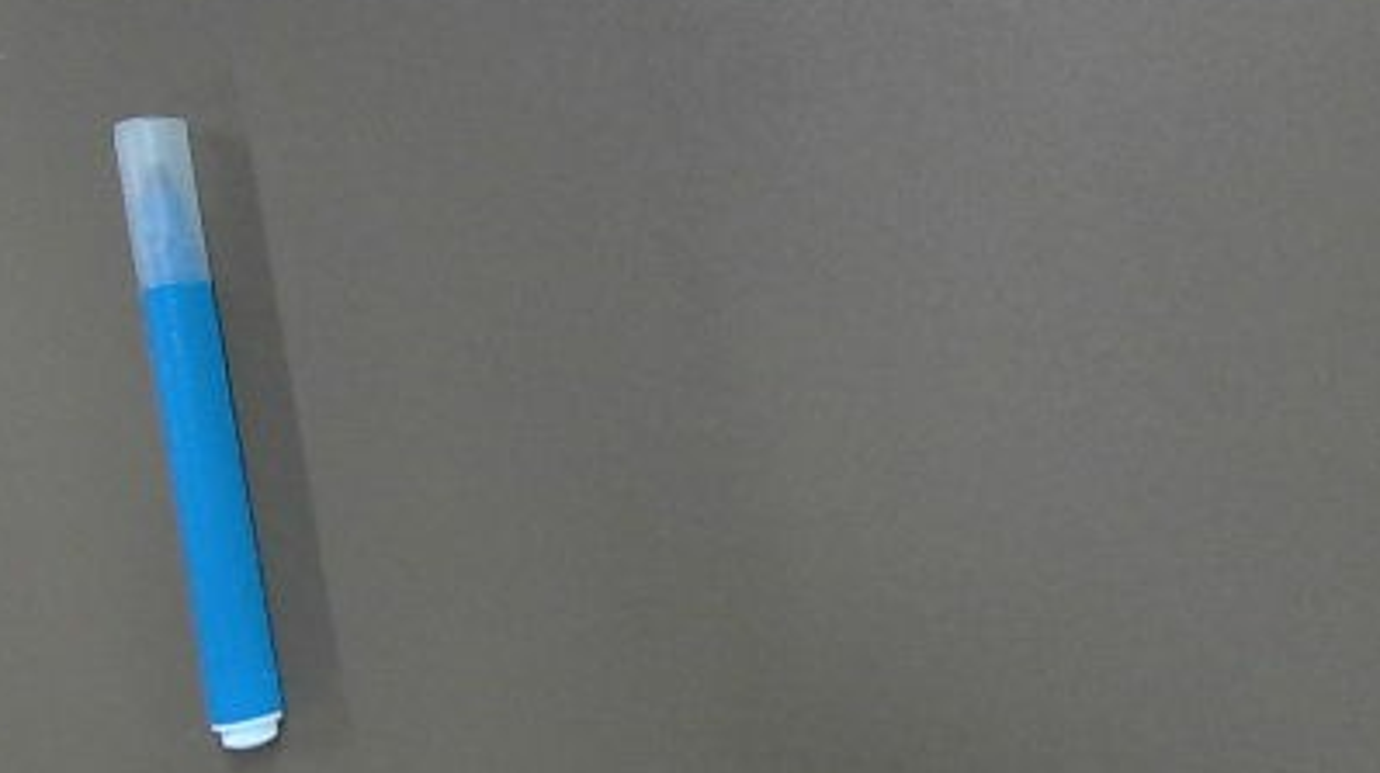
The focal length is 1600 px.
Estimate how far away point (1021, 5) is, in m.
0.32
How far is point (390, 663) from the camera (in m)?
0.34
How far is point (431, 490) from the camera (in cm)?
33.8
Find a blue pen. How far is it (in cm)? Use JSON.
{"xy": [240, 670], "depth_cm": 33.4}
